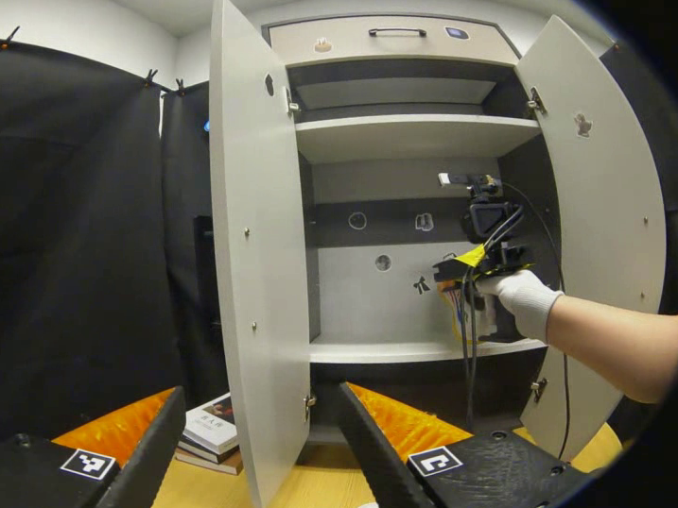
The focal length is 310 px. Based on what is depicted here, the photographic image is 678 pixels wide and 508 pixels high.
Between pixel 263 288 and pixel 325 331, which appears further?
pixel 325 331

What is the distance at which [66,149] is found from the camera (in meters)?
0.558

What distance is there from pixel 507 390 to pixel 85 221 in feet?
3.984

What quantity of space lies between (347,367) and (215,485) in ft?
1.448

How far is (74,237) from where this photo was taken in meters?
0.596

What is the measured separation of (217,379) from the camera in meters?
0.918

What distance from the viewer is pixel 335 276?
69.4cm

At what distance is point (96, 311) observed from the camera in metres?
0.641

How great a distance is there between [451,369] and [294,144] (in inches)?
26.35

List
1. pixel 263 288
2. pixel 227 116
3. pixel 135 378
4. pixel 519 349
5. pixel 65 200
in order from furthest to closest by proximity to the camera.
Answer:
pixel 135 378 → pixel 65 200 → pixel 519 349 → pixel 263 288 → pixel 227 116

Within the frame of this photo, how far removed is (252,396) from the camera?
0.257 meters

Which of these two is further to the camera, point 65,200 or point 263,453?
point 65,200

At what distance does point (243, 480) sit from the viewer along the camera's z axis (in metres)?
0.426

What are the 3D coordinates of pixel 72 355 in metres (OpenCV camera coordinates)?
(-0.706, 0.324, 0.539)

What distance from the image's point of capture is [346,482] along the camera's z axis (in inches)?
17.36

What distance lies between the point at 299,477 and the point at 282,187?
0.616 metres

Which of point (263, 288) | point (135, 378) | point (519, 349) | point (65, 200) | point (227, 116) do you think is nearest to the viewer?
point (227, 116)

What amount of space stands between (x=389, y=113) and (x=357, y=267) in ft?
1.376

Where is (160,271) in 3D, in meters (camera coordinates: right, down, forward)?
(-0.585, 0.065, 0.870)

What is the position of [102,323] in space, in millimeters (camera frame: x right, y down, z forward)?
(-667, 232, 652)

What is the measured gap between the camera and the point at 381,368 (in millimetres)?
691

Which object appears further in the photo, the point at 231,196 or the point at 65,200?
the point at 65,200

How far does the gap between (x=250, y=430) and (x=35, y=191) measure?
838 mm
